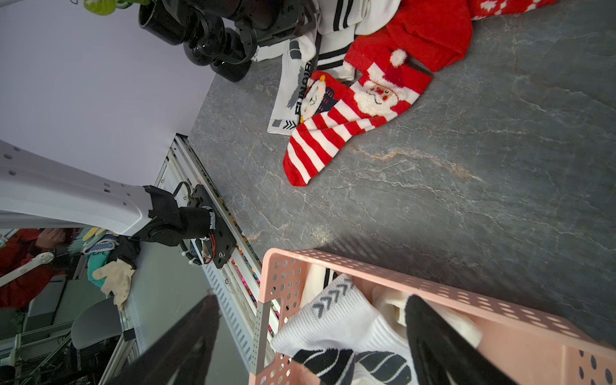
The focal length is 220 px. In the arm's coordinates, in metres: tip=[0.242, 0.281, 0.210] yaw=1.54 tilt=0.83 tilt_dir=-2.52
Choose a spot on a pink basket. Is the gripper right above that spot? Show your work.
Pink basket: pixel (533, 344)
Spot straight below the gripper: (402, 257)
Gap right in the picture ≈ 0.105 m
Gap up in the picture ≈ -0.059 m
Picture right, in the arm's axes = (cos(yaw), sin(yaw)) = (cos(1.54), sin(1.54)) = (0.031, 1.000)
Picture up, in the arm's axes = (-sin(yaw), cos(yaw)) = (-1.000, 0.031)
Move = gap right × picture right + gap up × picture up = 0.105 × (0.031, 1.000) + (-0.059) × (-1.000, 0.031) = (0.062, 0.103) m
Goal = tip + move = (0.242, 0.281) + (0.062, 0.103) = (0.304, 0.384) m
Length of the move = √(0.062² + 0.103²) = 0.120 m
Lined up (within 0.02 m)? 0.120 ≥ 0.02, so no
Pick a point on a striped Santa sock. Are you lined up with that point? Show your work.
Striped Santa sock: pixel (343, 111)
Spot straight below the gripper: (402, 257)
Gap right in the picture ≈ -0.063 m
Gap up in the picture ≈ 0.182 m
Picture right, in the arm's axes = (cos(yaw), sin(yaw)) = (cos(1.54), sin(1.54)) = (0.031, 1.000)
Picture up, in the arm's axes = (-sin(yaw), cos(yaw)) = (-1.000, 0.031)
Move = gap right × picture right + gap up × picture up = -0.063 × (0.031, 1.000) + 0.182 × (-1.000, 0.031) = (-0.184, -0.057) m
Goal = tip + move = (0.242, 0.281) + (-0.184, -0.057) = (0.058, 0.224) m
Length of the move = √((-0.184)² + (-0.057)²) = 0.193 m
Lined up (within 0.02 m)? 0.193 ≥ 0.02, so no
